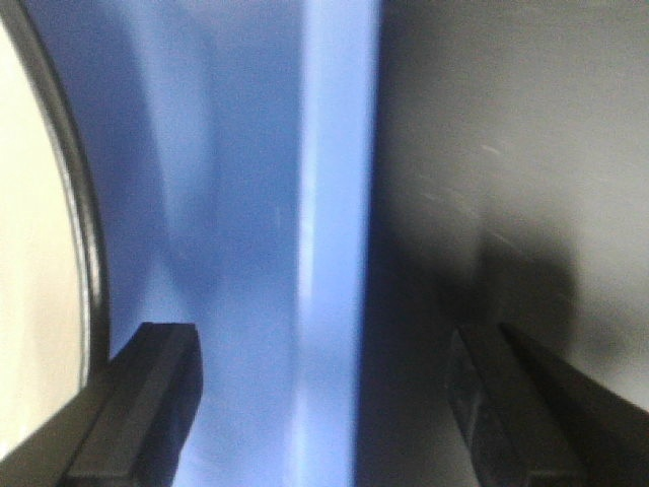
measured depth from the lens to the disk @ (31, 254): 13.1 centimetres.
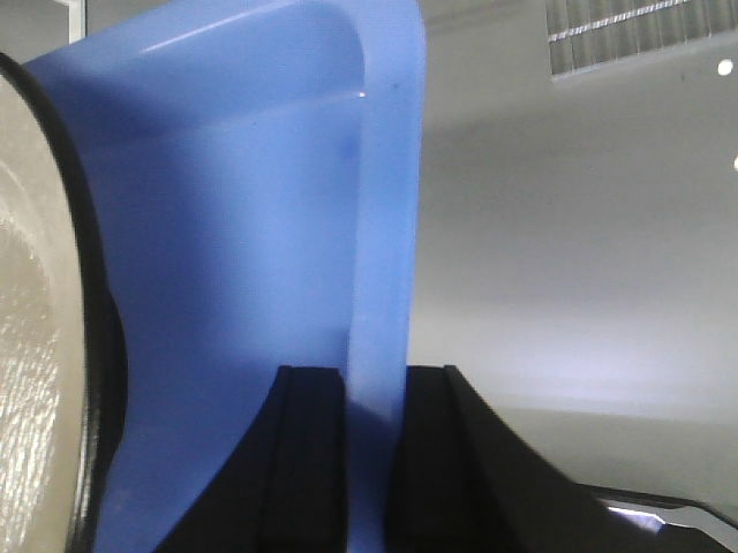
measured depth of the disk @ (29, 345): 17.0 centimetres.
